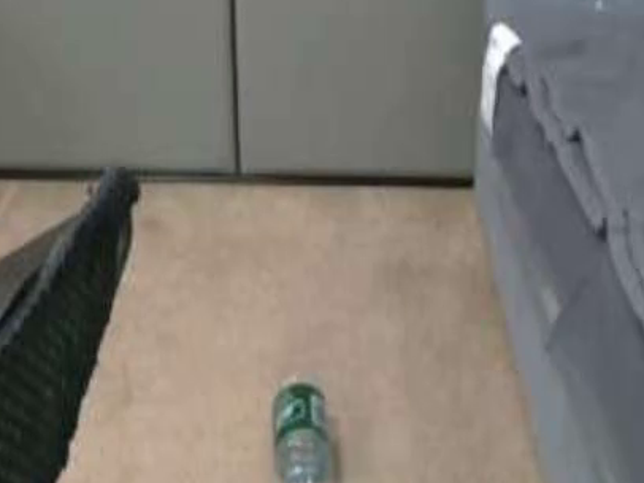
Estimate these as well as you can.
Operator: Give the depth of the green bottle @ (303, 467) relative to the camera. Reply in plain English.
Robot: Along the camera's viewing axis, the green bottle @ (303, 467) is 74.5 centimetres out.
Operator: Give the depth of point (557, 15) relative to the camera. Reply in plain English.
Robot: Along the camera's viewing axis, point (557, 15) is 90.3 centimetres out.
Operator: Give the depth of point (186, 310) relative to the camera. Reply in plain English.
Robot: Along the camera's viewing axis, point (186, 310) is 103.1 centimetres out.
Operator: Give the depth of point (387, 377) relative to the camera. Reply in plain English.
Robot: Along the camera's viewing axis, point (387, 377) is 91.3 centimetres out.
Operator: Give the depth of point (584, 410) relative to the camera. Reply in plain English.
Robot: Along the camera's viewing axis, point (584, 410) is 49.6 centimetres out.
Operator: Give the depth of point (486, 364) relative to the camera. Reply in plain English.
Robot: Along the camera's viewing axis, point (486, 364) is 92.4 centimetres out.
